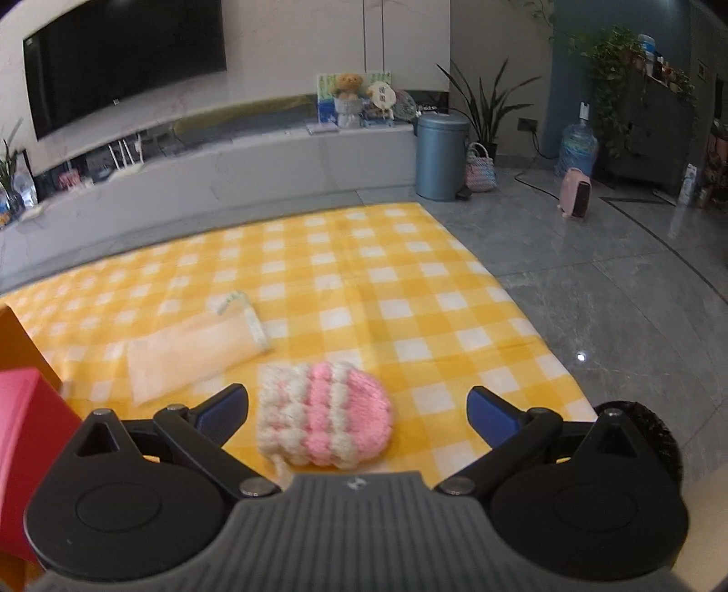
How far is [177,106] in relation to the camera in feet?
4.510

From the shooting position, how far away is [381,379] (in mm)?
268

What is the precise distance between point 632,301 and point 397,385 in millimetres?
1201

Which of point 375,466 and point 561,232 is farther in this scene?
point 561,232

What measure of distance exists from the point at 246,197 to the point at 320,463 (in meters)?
1.595

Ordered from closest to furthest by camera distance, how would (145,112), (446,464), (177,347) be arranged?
1. (446,464)
2. (177,347)
3. (145,112)

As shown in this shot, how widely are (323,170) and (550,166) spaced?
5.556 feet

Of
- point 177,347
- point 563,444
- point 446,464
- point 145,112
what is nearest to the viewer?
point 563,444

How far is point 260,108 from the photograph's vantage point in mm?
1525

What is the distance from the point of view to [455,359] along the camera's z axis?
279 mm

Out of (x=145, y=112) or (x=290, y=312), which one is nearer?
(x=290, y=312)

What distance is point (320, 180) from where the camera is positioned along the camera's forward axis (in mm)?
1594

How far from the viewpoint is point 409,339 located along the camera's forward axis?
30.0cm

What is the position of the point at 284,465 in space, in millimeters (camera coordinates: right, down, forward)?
(-48, 101, 197)

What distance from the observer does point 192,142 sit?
1.536 metres

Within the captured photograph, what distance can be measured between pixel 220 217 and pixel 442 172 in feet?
3.507

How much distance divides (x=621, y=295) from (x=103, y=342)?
142.9cm

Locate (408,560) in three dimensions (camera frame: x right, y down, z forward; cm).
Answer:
(0.7, 3.6, 3.8)

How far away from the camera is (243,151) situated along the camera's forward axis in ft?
4.645

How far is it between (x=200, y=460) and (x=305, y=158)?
5.376 feet

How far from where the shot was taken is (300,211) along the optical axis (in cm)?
149.2

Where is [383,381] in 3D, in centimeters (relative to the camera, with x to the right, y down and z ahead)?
(1.9, 5.9, 26.6)

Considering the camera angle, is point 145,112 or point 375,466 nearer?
point 375,466
